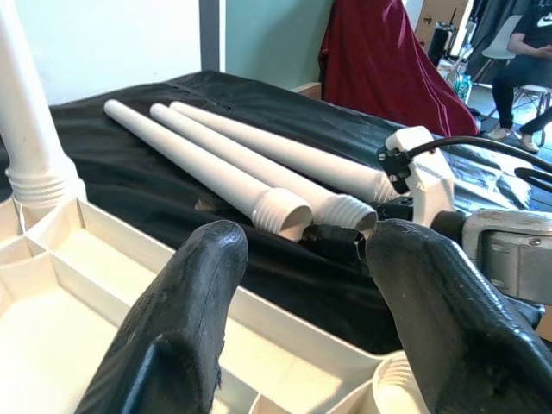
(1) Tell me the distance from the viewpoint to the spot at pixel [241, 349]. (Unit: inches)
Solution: approx. 9.7 inches
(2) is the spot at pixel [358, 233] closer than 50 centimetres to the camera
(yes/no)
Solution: yes
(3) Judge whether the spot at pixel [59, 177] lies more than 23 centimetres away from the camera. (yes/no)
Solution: yes
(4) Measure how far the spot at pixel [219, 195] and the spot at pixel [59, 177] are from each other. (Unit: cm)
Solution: approx. 16.0 centimetres
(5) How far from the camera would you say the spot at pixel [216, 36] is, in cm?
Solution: approx. 92.4 centimetres
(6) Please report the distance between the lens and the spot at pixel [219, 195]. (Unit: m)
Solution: approx. 0.403 metres
